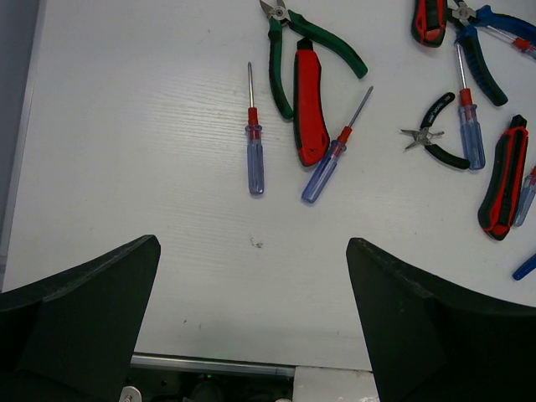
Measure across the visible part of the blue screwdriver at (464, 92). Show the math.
Real size ≈ 16.3 cm
Opposite edges: (458, 44), (476, 169)
Size in the image = sqrt((476 - 458)^2 + (169 - 44)^2) = 126 px
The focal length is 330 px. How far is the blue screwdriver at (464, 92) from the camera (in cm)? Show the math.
Distance from the camera = focal length * real size / size in the image = 330 * 16.3 / 126 = 42.7 cm
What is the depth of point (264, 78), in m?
0.394
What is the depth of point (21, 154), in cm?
37.3
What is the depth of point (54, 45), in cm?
37.7
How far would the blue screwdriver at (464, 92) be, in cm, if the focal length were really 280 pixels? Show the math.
Distance from the camera = focal length * real size / size in the image = 280 * 16.3 / 126 = 36.2 cm
